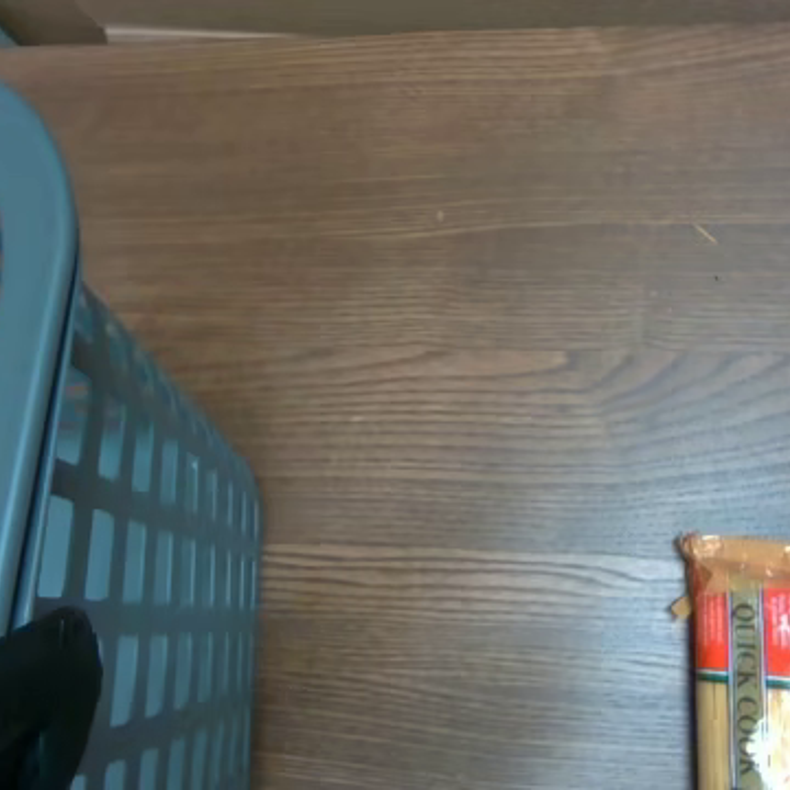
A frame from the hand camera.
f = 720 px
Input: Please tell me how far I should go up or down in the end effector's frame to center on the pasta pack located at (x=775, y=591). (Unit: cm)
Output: Down by 17.4cm
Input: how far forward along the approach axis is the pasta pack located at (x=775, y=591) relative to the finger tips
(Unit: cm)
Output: 20.8cm
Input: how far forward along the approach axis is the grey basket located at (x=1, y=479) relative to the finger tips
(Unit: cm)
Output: 5.5cm
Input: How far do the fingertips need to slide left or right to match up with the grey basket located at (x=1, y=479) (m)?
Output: Left by 0.097m
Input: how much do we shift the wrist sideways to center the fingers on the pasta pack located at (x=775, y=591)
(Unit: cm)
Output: Right by 15.7cm
